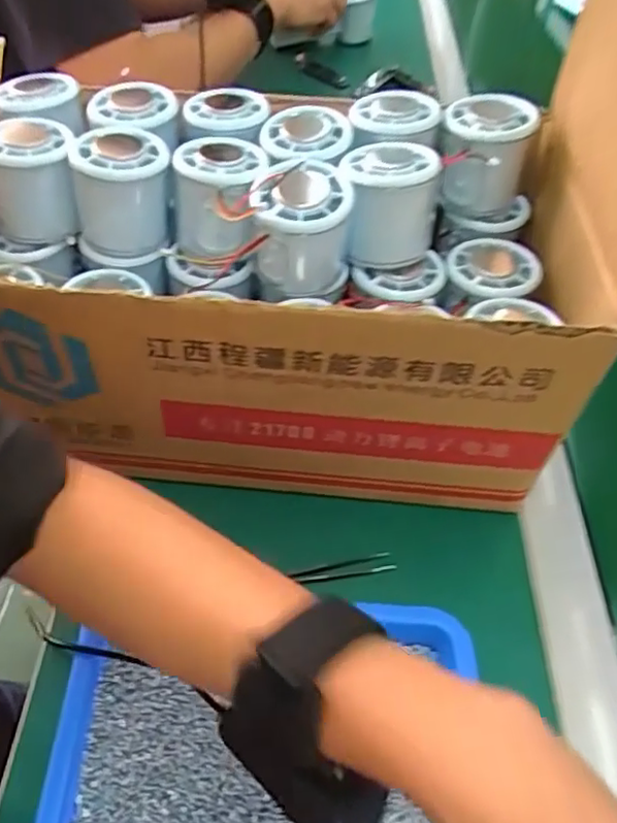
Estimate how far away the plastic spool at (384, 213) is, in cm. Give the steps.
Edges: (388, 142), (388, 270)
Physical span ≈ 7.8 cm
Apparent span = 270 - 142 = 128 px
Focal length ≈ 640 px
Depth = focal length · physical span / apparent span = 640 · 7.8 / 128 = 39.0 cm
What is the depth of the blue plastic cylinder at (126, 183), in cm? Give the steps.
Edges: (121, 124), (121, 258)
Physical span ≈ 8.3 cm
Apparent span = 258 - 124 = 134 px
Depth = focal length · physical span / apparent span = 640 · 8.3 / 134 = 39.6 cm
